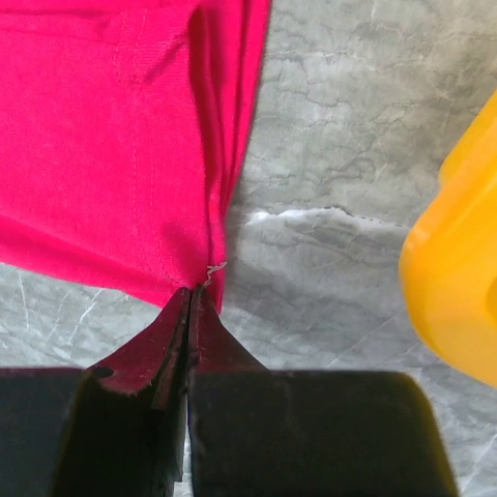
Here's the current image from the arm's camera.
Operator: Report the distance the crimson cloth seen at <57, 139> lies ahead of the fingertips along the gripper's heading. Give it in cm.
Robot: I'd say 3.7 cm.
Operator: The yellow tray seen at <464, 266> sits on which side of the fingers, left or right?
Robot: Right for the yellow tray seen at <464, 266>.
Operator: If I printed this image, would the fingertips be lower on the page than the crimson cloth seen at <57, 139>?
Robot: Yes.
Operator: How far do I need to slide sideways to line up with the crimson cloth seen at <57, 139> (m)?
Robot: Something like 0.047 m to the left.
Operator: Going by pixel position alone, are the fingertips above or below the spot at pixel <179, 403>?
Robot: The fingertips appear above the spot at pixel <179, 403> in the 2D image.
